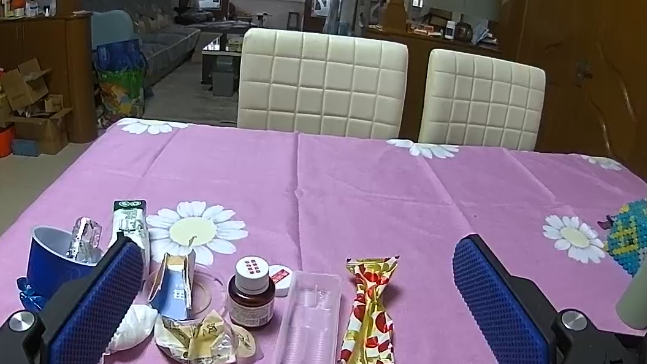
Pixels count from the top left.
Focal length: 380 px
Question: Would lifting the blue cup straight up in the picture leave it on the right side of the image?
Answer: no

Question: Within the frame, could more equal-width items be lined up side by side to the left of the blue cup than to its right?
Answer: no

